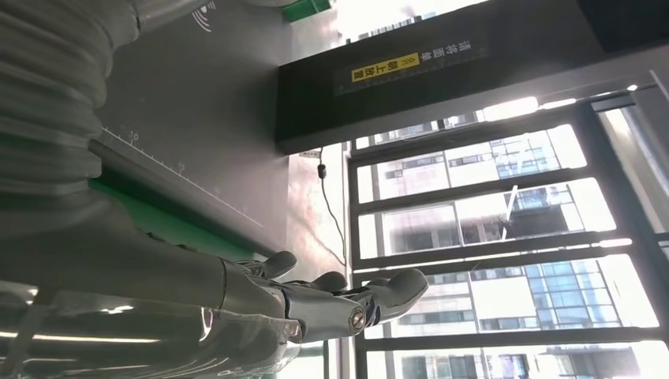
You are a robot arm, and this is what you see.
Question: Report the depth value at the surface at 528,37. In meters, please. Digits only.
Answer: 0.378

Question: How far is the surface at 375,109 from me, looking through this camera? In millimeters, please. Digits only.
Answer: 424

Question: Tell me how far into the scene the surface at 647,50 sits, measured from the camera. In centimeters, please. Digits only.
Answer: 33.3

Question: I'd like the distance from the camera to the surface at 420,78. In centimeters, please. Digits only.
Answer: 41.5

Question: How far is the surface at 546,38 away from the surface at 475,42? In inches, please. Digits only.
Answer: 2.9

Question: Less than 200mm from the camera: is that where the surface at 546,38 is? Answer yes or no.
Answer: No.

